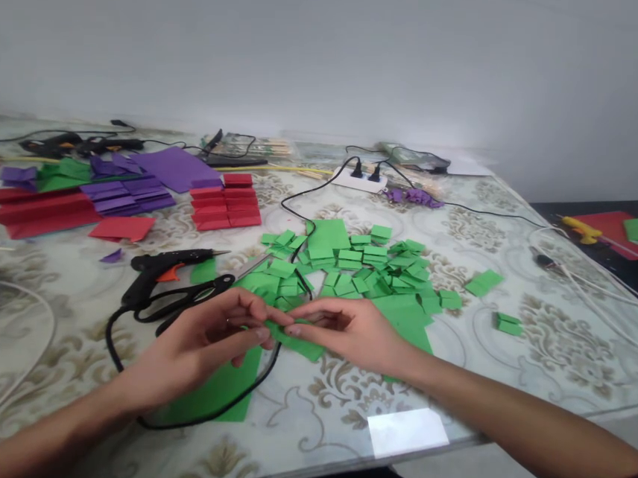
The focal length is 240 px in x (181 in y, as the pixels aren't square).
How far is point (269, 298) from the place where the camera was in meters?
0.327

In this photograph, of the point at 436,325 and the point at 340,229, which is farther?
the point at 340,229

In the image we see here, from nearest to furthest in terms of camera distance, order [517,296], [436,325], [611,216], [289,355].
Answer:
[289,355] → [436,325] → [517,296] → [611,216]

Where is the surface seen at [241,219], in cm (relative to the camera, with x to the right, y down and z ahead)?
(-13.6, -4.6, 43.2)

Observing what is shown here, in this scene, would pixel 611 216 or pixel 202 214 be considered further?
pixel 611 216

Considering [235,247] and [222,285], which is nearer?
[222,285]

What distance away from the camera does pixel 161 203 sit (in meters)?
0.451

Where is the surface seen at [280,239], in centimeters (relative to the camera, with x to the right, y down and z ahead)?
(-6.4, 0.1, 40.8)

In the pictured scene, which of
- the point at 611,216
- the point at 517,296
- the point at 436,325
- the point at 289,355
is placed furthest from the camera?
the point at 611,216

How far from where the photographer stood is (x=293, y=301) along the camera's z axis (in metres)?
0.335

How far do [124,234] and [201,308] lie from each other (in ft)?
0.888

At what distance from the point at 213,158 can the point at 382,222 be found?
0.432 m

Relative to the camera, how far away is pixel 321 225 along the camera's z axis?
45.1cm

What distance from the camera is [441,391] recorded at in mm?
212

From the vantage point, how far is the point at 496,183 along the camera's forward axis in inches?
26.48

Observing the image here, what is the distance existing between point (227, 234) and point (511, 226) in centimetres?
62.4

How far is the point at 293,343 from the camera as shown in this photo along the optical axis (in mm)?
259

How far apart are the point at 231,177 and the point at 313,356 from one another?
1.432 feet

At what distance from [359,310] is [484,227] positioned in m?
0.455

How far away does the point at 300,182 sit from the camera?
568mm

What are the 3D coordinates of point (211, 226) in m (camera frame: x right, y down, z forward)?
(-0.185, -0.029, 0.422)

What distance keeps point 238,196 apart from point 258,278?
0.223 metres

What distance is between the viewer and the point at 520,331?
34.2 cm
